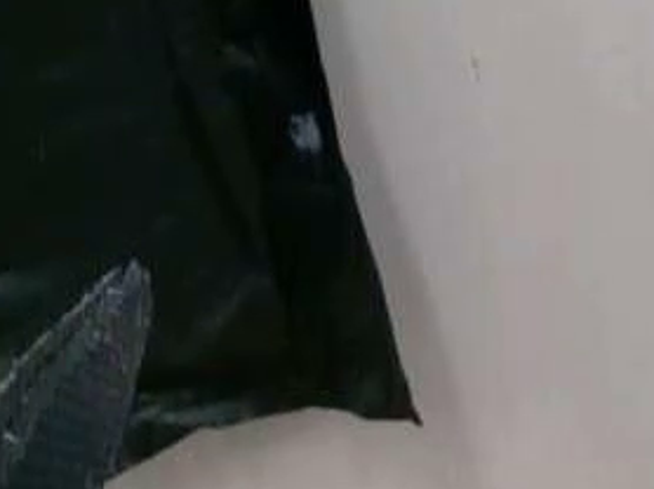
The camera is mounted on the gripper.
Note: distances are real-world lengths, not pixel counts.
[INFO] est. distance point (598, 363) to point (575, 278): 48 millimeters
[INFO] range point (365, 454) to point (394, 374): 93 millimeters
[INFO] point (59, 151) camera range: 498 millimeters
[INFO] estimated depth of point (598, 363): 498 millimeters
